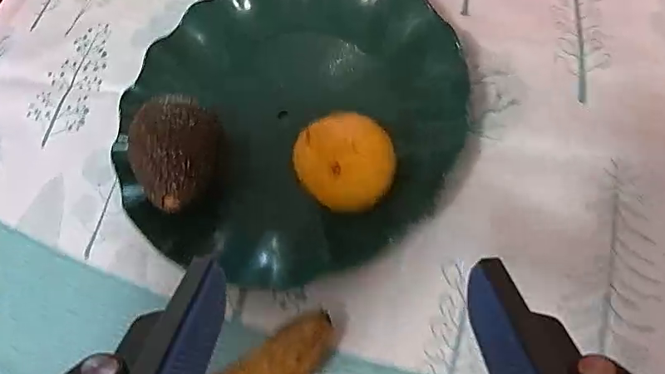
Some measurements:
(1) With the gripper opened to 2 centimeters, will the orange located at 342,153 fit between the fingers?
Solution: no
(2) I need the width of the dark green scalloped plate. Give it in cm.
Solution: 23.7 centimeters
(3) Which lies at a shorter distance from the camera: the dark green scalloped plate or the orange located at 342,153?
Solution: the orange
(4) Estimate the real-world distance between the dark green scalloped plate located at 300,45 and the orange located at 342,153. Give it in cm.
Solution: 13.0 centimeters
